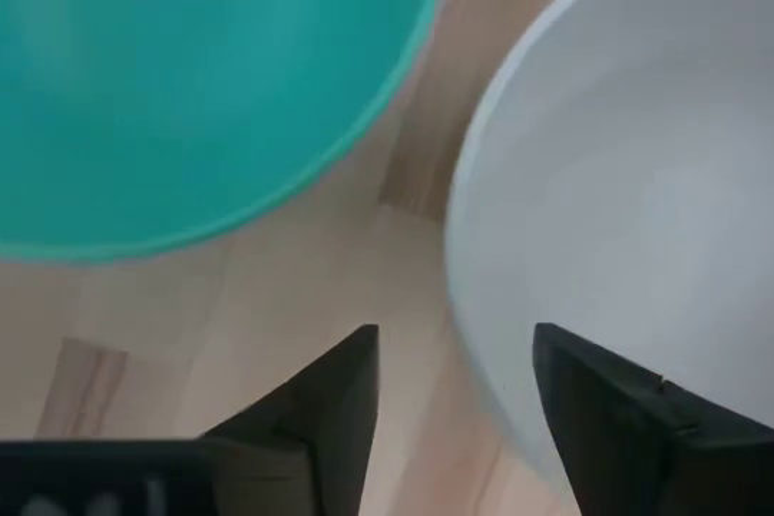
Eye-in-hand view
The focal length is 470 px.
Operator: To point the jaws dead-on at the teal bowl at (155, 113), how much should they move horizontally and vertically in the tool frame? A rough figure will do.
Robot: left 10 centimetres and up 5 centimetres
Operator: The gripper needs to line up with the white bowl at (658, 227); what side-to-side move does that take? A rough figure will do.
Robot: right 9 centimetres
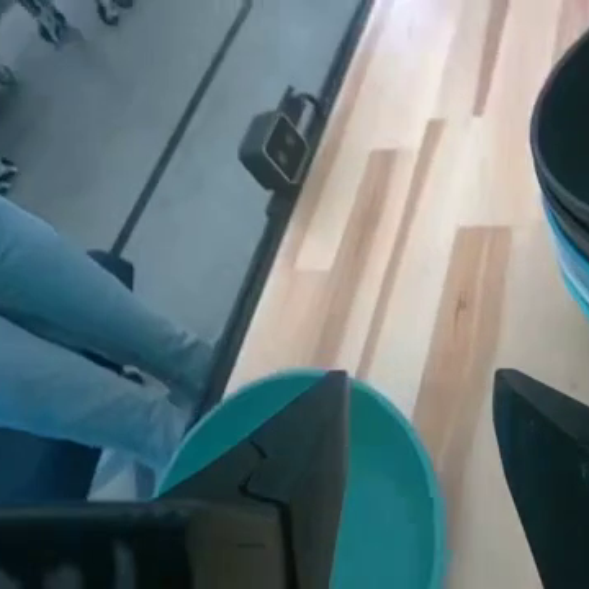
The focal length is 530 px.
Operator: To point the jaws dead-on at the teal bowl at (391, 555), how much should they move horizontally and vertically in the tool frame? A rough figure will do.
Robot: left 0 centimetres and down 16 centimetres
